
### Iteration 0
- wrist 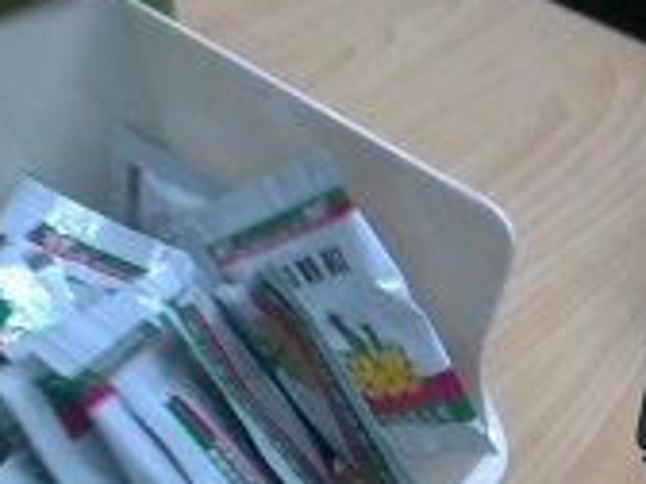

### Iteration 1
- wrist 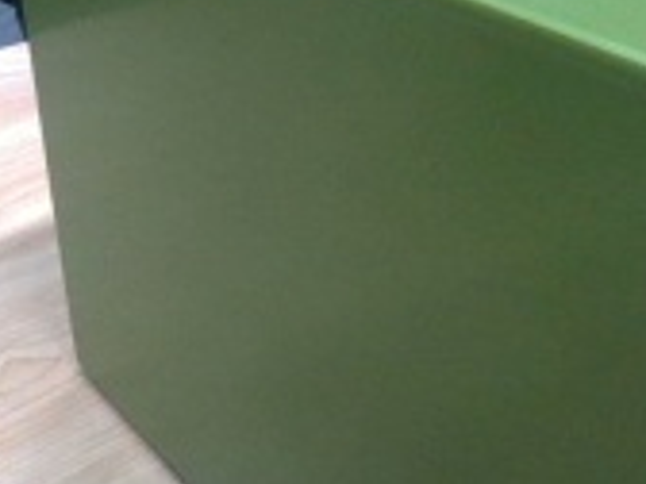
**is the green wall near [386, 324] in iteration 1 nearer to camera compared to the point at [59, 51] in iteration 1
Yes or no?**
yes

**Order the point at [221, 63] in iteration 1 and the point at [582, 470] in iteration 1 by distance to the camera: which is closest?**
In the comparison between the point at [221, 63] in iteration 1 and the point at [582, 470] in iteration 1, the closer to the camera is the point at [582, 470] in iteration 1.

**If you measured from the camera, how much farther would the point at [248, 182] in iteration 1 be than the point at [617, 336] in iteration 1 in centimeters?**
From the camera, the point at [248, 182] in iteration 1 is more distant than the point at [617, 336] in iteration 1 by 3.9 centimetres.

